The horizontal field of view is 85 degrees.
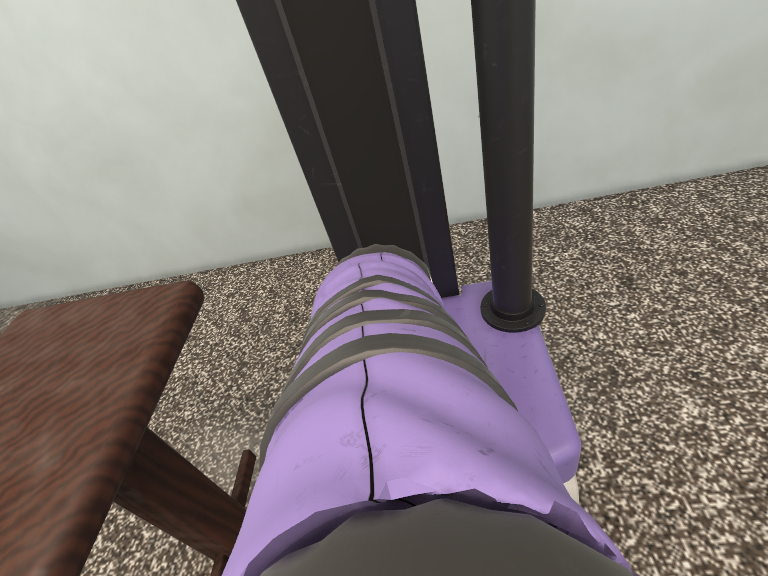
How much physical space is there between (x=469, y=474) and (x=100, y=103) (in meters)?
1.59

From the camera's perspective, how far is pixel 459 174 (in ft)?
4.68

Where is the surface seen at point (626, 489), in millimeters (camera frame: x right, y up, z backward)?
(469, -389, -810)

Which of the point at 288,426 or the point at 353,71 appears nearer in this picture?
the point at 288,426

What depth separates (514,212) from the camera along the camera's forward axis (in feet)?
1.51

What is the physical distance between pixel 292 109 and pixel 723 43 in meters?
1.34

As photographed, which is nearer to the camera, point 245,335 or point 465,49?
point 465,49

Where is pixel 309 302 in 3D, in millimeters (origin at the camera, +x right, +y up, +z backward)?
(-253, -49, -1425)

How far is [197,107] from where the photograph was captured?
4.193 ft

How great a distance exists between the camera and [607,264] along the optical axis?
4.077 ft

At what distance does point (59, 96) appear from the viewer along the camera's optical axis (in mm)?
1257

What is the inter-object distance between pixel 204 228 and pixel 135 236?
0.28 m

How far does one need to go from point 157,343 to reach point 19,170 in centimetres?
137.2

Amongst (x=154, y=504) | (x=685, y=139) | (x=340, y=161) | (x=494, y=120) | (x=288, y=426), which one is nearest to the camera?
(x=288, y=426)

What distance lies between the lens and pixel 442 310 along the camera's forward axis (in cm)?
20.7

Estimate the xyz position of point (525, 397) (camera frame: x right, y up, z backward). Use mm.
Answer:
(168, -130, -497)

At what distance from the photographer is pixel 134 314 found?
59.2 centimetres

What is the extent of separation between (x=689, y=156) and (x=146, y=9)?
5.532 feet

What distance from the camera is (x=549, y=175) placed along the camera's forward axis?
142.9cm

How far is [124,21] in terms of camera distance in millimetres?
1126

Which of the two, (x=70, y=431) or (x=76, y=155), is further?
(x=76, y=155)

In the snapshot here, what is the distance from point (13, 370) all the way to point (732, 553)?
114.5 cm

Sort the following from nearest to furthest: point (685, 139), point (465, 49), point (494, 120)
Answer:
point (494, 120), point (465, 49), point (685, 139)
